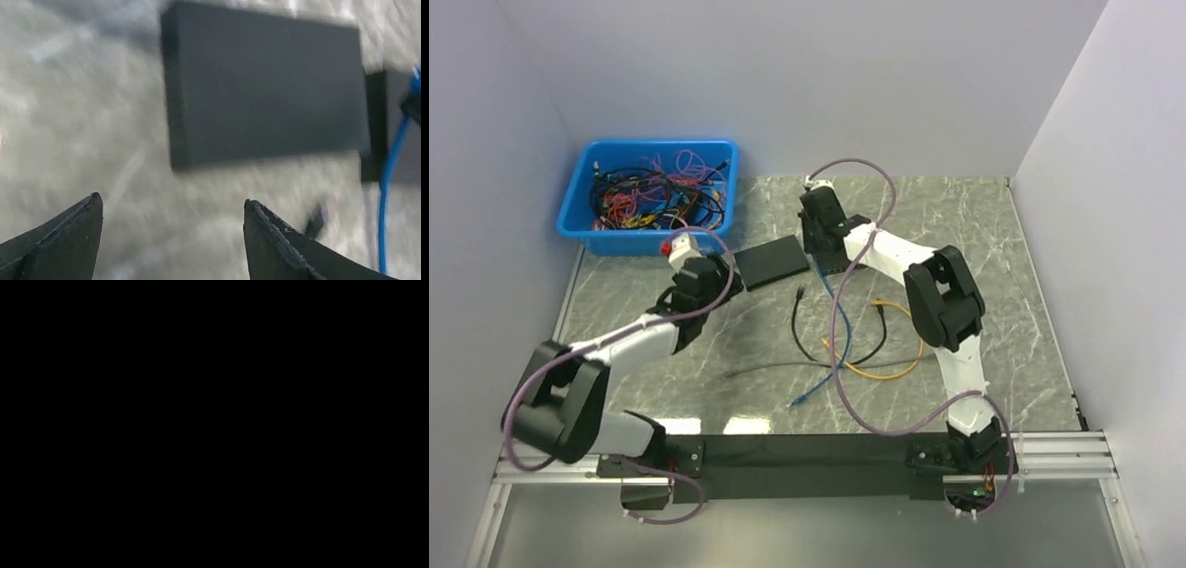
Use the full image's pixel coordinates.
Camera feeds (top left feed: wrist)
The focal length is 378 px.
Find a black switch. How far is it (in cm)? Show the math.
Pixel: (265, 84)
Opposite edges: (261, 12), (272, 158)
Size in pixels = sqrt((272 - 261)**2 + (158 - 12)**2) = 146 px
Physical size ~ 9.3 cm
Distance from the camera = focal length * physical size / size in pixels = 378 * 9.3 / 146 = 24.1 cm
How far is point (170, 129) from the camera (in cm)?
22.8
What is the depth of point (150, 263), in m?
0.223
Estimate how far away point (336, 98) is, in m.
0.270
